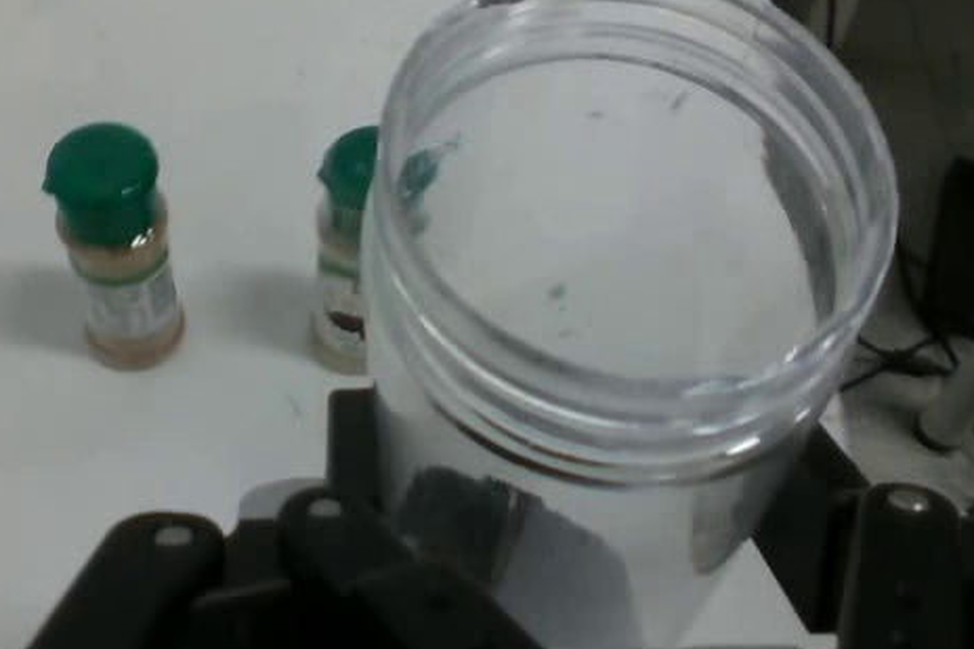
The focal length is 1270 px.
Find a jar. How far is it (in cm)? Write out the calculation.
Location: (101, 169)
Endpoints: (71, 259), (166, 232)
Size in pixels = sqrt((166 - 71)^2 + (259 - 232)^2) = 99 px
Actual size: about 3.3 cm
Distance from the camera = focal length * actual size / size in pixels = 1270 * 3.3 / 99 = 42.3 cm
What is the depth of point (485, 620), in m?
0.114
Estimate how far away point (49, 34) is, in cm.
58.5
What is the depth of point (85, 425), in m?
0.474
